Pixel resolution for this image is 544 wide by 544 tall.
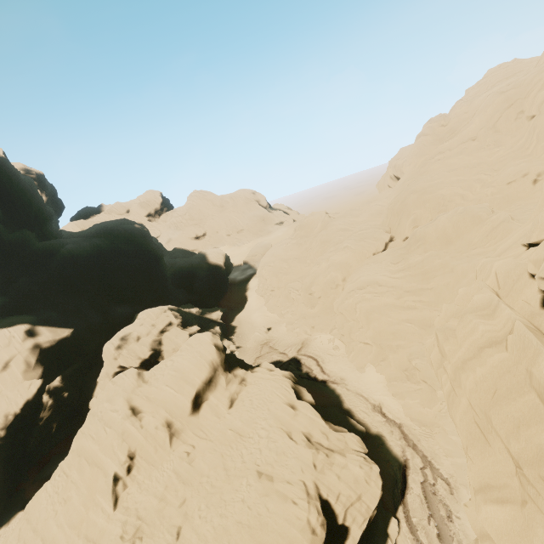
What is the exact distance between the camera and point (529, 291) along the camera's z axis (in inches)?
365

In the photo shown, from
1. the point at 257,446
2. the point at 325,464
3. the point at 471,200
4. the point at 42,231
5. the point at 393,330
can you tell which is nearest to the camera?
the point at 325,464

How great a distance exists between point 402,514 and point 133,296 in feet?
166

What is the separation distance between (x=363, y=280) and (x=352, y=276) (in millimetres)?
2971

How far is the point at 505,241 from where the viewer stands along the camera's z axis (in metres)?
13.4

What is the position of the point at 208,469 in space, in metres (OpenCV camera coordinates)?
(-4.39, 13.71, 18.88)

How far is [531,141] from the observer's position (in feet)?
96.7

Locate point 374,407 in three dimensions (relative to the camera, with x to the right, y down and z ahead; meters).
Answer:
(10.20, 13.50, 27.09)

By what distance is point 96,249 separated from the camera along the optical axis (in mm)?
54156

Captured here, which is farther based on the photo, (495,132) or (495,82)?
(495,82)

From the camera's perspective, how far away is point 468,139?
34.7 meters

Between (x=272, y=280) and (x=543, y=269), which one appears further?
(x=272, y=280)

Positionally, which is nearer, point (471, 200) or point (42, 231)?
point (471, 200)

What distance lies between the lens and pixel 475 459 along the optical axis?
934 cm

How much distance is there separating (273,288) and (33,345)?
122 ft

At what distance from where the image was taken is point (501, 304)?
8.94 metres

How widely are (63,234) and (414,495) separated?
75.2 m

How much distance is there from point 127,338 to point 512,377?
42318 millimetres

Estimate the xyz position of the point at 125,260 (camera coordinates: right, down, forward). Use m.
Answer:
(-29.19, -2.28, 54.16)

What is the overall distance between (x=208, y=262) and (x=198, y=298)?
10.6 m

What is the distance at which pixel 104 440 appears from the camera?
803 inches

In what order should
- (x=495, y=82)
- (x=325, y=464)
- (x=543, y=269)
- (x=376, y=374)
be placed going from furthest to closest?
(x=495, y=82), (x=376, y=374), (x=325, y=464), (x=543, y=269)

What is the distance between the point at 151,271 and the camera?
56.8m
